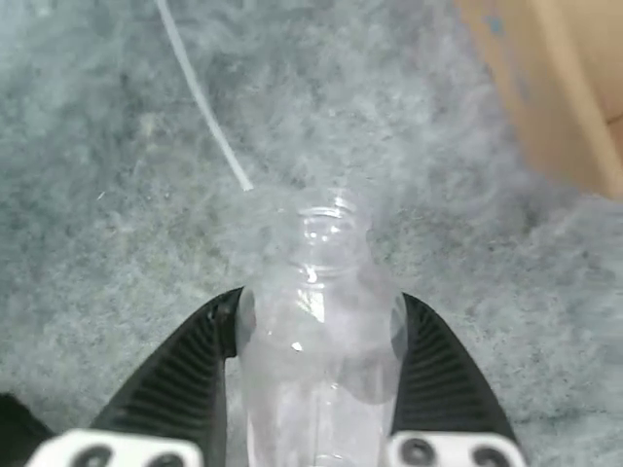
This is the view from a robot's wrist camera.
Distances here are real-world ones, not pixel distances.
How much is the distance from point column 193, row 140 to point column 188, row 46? ~36 mm.
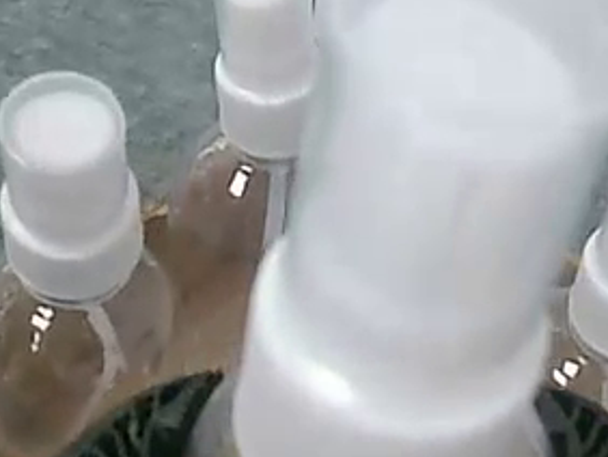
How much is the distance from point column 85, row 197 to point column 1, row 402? ~64 mm.
